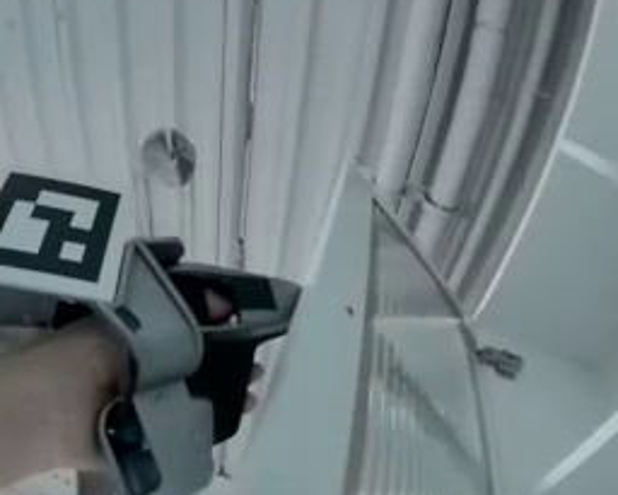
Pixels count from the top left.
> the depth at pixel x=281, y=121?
Approximately 4.9 feet.
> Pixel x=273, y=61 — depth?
About 4.6 feet.
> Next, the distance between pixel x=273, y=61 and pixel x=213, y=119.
About 1.0 feet apart.
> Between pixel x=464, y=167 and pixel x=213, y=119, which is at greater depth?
Looks like pixel x=213, y=119.
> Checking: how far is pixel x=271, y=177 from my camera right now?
Roughly 5.2 feet.
